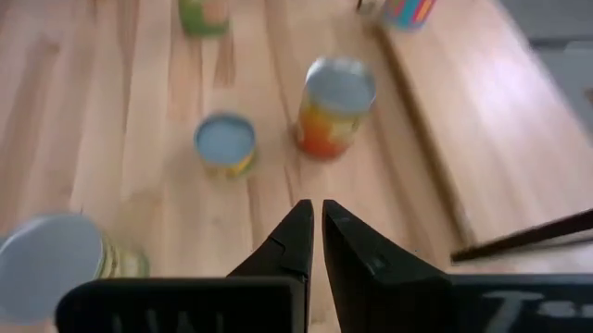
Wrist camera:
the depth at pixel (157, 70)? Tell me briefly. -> The photo places pixel (157, 70) at a depth of 0.387 m.
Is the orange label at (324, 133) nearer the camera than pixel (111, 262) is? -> No.
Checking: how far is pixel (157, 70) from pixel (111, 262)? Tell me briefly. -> Straight-line distance, pixel (157, 70) to pixel (111, 262): 0.267 m.
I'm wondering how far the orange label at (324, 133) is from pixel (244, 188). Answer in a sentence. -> In the real scene, pixel (244, 188) and the orange label at (324, 133) are separated by 0.105 m, point to point.
